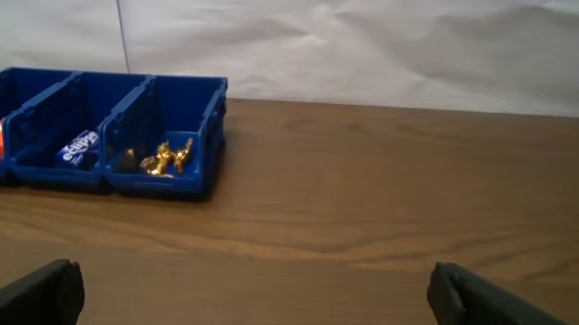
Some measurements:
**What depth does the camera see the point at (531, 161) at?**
~19.7 in.

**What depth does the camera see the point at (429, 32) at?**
~21.3 in.

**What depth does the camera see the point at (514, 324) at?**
~2.9 in.

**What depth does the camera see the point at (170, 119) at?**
~19.3 in.

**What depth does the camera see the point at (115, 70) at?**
~22.5 in.

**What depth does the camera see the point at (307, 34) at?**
~21.2 in.

